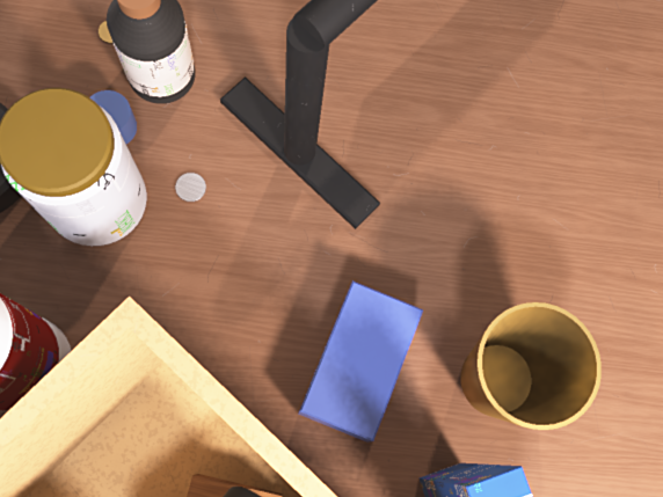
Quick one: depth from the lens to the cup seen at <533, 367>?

0.66 m

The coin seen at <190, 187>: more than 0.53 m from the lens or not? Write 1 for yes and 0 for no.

1

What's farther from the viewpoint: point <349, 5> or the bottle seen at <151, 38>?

The bottle seen at <151, 38>

